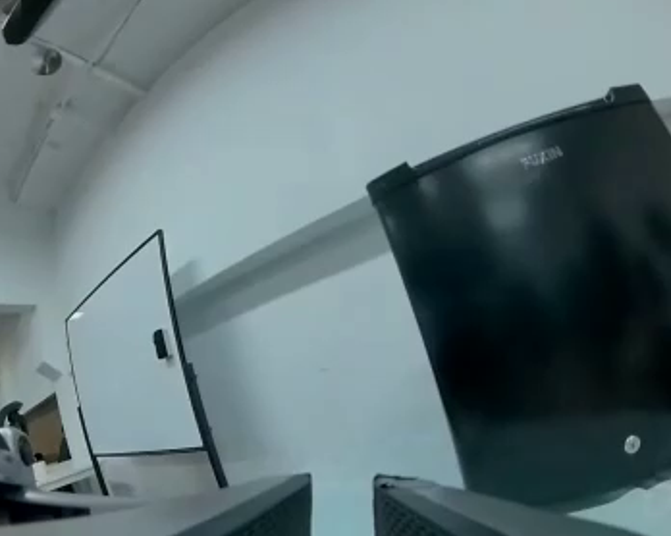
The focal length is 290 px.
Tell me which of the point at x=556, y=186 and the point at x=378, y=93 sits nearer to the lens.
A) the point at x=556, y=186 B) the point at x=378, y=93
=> A)
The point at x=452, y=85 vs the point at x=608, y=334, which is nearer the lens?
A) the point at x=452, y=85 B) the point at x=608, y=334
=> B)
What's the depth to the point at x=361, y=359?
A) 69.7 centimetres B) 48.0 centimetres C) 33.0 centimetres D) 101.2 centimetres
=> D)
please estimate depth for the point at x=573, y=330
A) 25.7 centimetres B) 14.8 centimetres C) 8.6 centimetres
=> A)
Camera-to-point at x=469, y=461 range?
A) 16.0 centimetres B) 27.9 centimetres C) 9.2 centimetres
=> B)
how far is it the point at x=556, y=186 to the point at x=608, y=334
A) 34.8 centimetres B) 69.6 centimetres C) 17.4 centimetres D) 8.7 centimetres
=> C)
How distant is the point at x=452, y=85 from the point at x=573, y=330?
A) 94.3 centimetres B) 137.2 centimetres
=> A)
